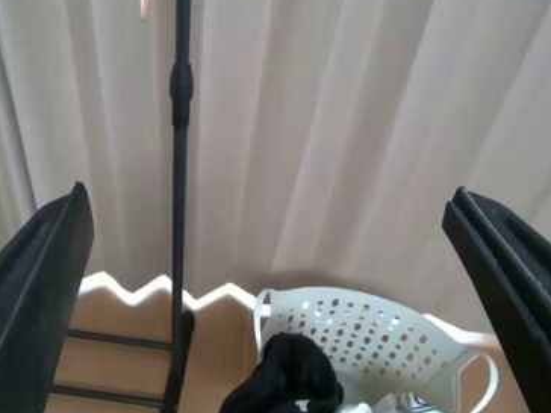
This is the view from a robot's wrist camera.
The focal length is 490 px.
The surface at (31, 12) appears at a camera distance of 87.4 centimetres.
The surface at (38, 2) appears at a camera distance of 87.0 centimetres.
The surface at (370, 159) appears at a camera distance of 109.3 centimetres.
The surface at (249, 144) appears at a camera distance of 110.3 centimetres.
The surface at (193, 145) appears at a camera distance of 105.9 centimetres.
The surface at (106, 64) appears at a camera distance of 93.4 centimetres.
